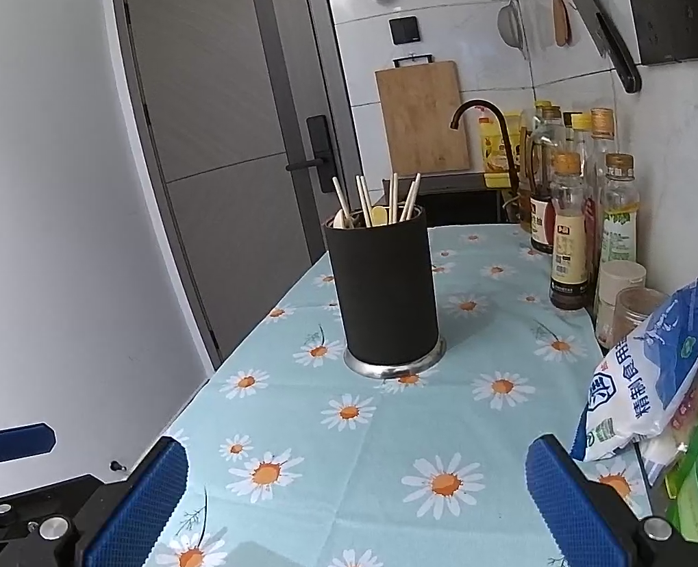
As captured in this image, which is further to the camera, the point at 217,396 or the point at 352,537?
the point at 217,396

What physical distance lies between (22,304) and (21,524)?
1.428 m

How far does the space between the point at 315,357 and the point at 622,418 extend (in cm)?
35.5

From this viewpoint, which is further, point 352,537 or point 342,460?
point 342,460

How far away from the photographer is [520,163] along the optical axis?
0.765 m

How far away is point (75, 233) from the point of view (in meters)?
1.352

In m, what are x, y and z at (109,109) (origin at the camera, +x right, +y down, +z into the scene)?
(-1.016, -0.767, 1.480)

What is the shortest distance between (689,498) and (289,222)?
5.057ft

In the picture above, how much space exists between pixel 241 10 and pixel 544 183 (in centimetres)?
127.4

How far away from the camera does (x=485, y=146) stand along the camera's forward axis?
1209 millimetres

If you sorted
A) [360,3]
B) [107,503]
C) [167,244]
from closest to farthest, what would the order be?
[107,503]
[360,3]
[167,244]

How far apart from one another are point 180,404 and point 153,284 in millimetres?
587

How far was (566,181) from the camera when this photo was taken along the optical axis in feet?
1.479

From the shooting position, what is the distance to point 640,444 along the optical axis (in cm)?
26.1

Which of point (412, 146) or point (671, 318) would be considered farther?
point (412, 146)

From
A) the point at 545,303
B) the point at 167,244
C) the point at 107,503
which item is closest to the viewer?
the point at 107,503

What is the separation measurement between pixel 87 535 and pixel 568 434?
0.356 metres

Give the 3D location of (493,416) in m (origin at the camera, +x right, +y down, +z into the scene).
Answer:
(0.132, 0.119, 0.354)

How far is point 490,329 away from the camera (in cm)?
49.5

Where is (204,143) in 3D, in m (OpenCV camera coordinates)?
(-0.573, -0.569, 1.552)

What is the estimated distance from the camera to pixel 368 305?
428 millimetres

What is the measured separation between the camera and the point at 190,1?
1.299 metres

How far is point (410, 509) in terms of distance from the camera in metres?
0.280
